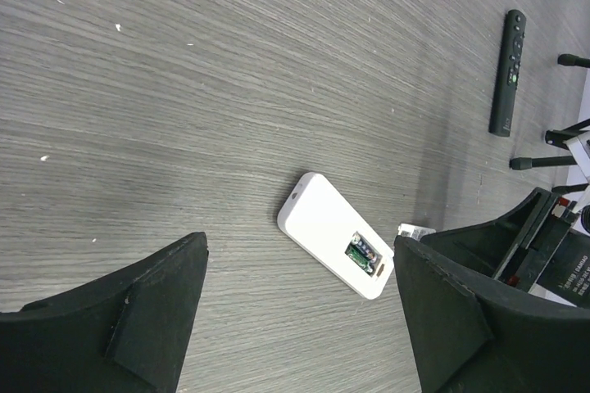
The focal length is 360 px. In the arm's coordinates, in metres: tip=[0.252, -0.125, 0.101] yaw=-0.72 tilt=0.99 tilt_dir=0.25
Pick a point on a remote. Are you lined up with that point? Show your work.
Remote: at (514, 24)
Spot straight below the gripper: (205, 215)
Offset right in the image ≈ 0.398 m
Offset up in the image ≈ 0.199 m
Image right, in the arm's axes = (cos(yaw), sin(yaw)) = (cos(-0.72), sin(-0.72)) = (0.752, -0.659)
Image up, in the arm's axes = (-sin(yaw), cos(yaw)) = (0.659, 0.752)
Move = offset right × image right + offset up × image up = 0.398 × (0.752, -0.659) + 0.199 × (0.659, 0.752) = (0.430, -0.113) m
Target = tip + move = (0.252, -0.125) + (0.430, -0.113) = (0.682, -0.238) m
Length of the move = √(0.430² + (-0.113)²) = 0.445 m
Lined up (within 0.02 m)? 0.445 ≥ 0.02, so no
